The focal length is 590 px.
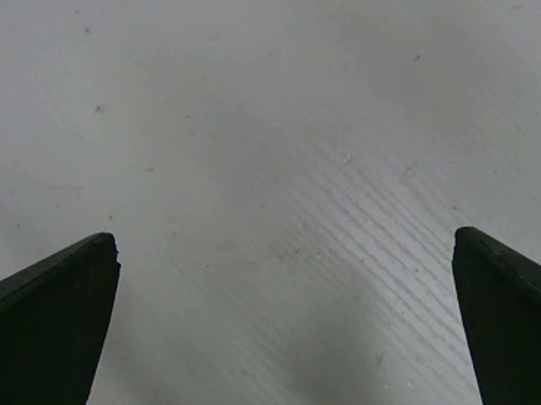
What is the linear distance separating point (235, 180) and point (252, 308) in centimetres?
4.9

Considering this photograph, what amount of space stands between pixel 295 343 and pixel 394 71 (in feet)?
0.374

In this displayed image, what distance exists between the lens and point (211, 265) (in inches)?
8.73

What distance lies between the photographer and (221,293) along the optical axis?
220 millimetres

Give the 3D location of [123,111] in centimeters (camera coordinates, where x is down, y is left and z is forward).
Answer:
(-3.6, 5.8, 23.3)

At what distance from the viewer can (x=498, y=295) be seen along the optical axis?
11.1cm

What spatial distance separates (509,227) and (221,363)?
0.120m

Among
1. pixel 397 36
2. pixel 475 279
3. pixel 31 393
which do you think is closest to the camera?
pixel 31 393

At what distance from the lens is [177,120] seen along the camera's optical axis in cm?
23.1

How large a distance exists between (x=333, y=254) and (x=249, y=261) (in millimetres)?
32

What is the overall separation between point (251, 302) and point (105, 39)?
4.78 inches

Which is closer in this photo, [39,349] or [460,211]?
[39,349]

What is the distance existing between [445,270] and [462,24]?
103 mm

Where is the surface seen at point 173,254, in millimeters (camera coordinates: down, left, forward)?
(19, 36, 223)

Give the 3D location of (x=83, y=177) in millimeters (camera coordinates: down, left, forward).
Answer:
(-10, 72, 229)

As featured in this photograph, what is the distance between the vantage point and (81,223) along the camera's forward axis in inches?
8.88

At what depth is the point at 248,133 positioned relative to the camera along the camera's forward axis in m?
0.230

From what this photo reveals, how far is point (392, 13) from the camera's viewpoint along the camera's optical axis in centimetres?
23.7

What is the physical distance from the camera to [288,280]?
0.722 feet

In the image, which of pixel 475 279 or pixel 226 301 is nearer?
pixel 475 279

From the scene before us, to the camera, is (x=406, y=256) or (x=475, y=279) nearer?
(x=475, y=279)

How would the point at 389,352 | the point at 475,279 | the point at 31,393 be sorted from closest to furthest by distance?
the point at 31,393 → the point at 475,279 → the point at 389,352

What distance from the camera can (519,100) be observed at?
0.230 metres
